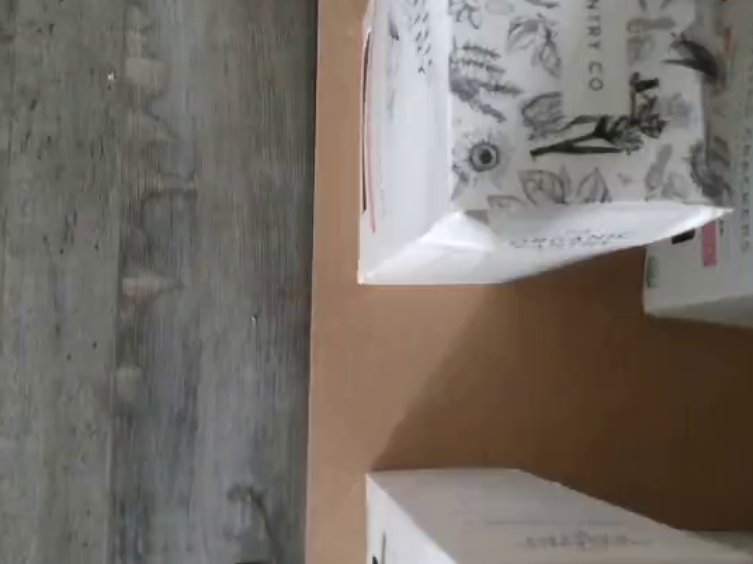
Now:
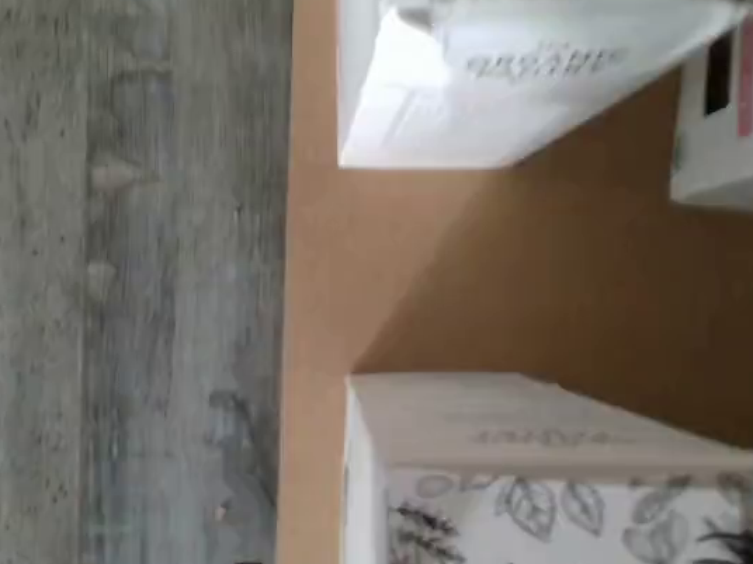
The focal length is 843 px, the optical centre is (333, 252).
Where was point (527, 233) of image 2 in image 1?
[524, 342]
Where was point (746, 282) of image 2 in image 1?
[714, 385]
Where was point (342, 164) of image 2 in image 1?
[361, 282]
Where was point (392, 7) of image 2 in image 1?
[460, 209]
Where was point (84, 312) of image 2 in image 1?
[114, 412]
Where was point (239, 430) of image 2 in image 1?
[256, 523]
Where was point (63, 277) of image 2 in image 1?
[95, 380]
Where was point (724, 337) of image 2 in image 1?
[697, 433]
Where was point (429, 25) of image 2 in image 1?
[486, 220]
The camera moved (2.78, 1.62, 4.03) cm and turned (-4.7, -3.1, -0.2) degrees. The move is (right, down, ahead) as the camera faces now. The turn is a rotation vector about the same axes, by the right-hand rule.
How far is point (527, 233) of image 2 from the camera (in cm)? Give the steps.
Same point in image 1: (524, 342)
Lens distortion: small
Without the rotation = (524, 342) rotated by (4.7, 3.1, 0.2) degrees = (571, 274)
Disparity in x = 571 - 527 = 44 px
Pixels from centre = 571 - 333 = 238 px
Depth = (focal length · move right - pixels from centre · move ahead) / disparity = (843 · 2.78 - 238 · 4.03) / 44 = (2343.54 - 959.14) / 44 = 1384.4 / 44 = 31.5 cm
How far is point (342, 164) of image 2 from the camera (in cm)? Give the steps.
Same point in image 1: (361, 282)
Lens distortion: small
Without the rotation = (361, 282) rotated by (4.7, 3.1, 0.2) degrees = (407, 213)
Disparity in x = 407 - 342 = 65 px
Pixels from centre = 407 - 333 = 74 px
Depth = (focal length · move right - pixels from centre · move ahead) / disparity = (843 · 2.78 - 74 · 4.03) / 65 = (2343.54 - 298.22) / 65 = 2045.32 / 65 = 31.5 cm
